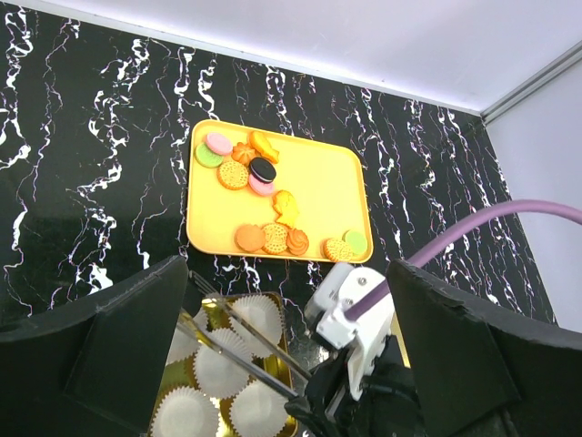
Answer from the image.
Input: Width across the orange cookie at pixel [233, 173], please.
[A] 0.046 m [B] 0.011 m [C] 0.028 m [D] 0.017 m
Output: A
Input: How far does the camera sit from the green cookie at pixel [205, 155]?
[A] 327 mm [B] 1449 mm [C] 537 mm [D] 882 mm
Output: C
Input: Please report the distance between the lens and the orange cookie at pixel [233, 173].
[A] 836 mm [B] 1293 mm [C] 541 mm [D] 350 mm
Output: C
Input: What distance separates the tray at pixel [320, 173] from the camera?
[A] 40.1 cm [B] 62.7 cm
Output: B
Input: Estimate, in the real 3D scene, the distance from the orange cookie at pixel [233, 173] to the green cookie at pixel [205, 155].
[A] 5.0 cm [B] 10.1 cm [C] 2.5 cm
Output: A
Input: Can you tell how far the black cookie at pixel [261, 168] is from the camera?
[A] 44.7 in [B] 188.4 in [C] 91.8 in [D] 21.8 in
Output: D
